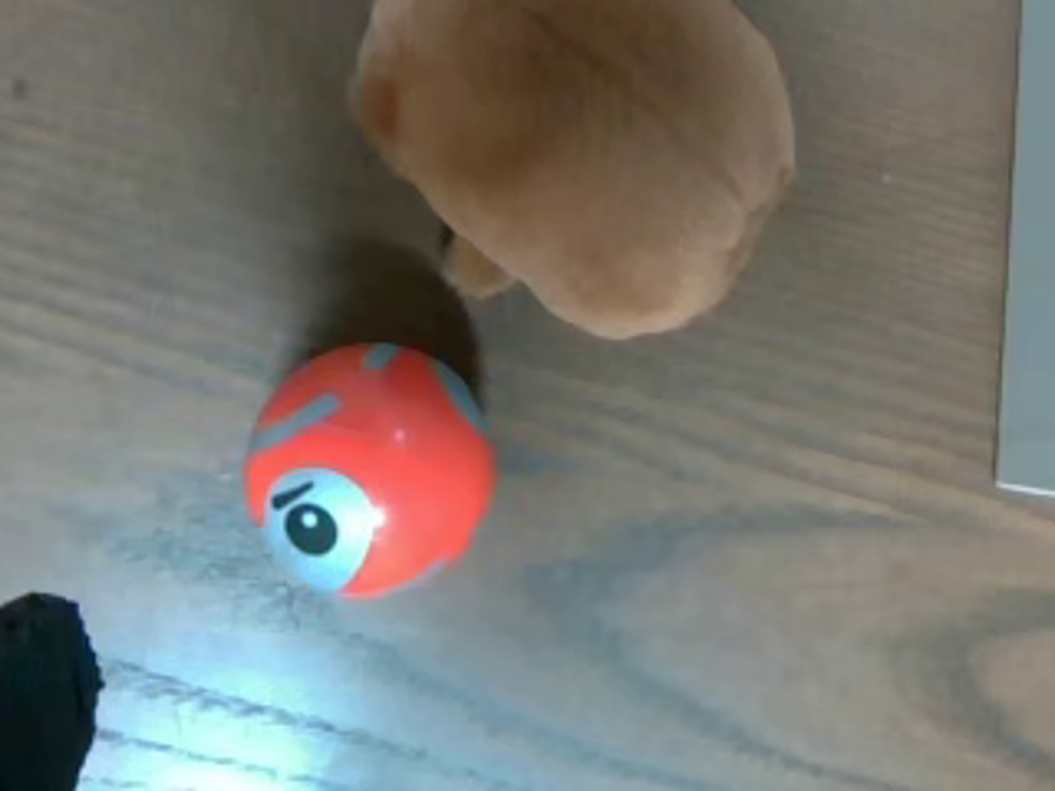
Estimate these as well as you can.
[request] If someone named the wrong side of the orange ball for the brown plush toy from the camera's view, which side would the error say: right or left?
[reply] Left.
[request] If a gripper meant to grasp the rightmost of the orange ball or the brown plush toy in the image slipped onto the other one, which did it end up grasping?
[reply] The orange ball.
[request] Would a person facing the camera need to reach to their left to get the eye?
[reply] No.
